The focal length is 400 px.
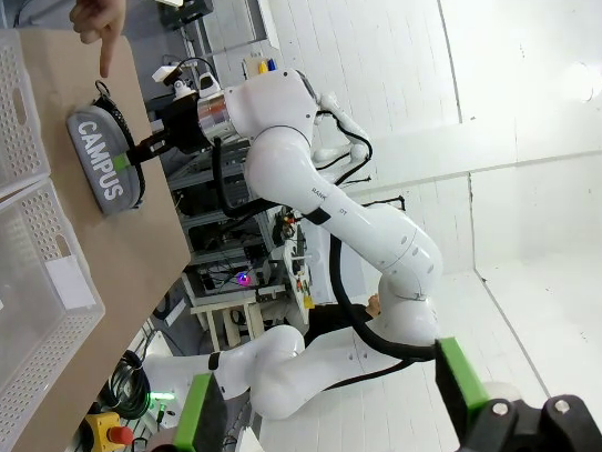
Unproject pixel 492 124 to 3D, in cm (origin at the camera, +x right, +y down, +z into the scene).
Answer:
(160.3, -86.7, 305.1)

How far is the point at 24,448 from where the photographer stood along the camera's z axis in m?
0.401

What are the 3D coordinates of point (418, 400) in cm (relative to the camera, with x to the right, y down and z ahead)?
(74.0, 108.7, 228.7)

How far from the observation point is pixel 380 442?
2.063 m

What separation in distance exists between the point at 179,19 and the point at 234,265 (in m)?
1.960

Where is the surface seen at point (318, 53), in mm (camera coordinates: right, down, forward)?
(142, -1425, 3126)

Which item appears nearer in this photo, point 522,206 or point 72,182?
point 72,182

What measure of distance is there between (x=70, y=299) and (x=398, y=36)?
315.7cm

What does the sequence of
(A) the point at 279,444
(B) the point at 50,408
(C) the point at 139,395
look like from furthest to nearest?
(A) the point at 279,444
(C) the point at 139,395
(B) the point at 50,408

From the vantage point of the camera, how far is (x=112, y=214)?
71.3 cm

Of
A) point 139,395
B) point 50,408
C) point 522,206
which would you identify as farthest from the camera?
point 522,206

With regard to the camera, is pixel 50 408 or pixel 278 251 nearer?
pixel 50 408

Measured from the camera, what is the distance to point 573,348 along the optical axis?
2.118 m

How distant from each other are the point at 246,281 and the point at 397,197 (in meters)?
1.555

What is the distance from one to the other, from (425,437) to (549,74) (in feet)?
9.755

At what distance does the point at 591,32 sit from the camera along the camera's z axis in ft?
8.417

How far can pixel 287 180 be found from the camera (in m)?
0.566

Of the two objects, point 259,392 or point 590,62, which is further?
point 590,62

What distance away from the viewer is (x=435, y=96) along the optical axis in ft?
10.097

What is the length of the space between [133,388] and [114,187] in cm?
44.6

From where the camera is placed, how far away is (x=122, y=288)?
709 mm

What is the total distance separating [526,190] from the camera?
316.8cm

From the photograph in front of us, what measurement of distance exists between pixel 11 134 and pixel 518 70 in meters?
3.475
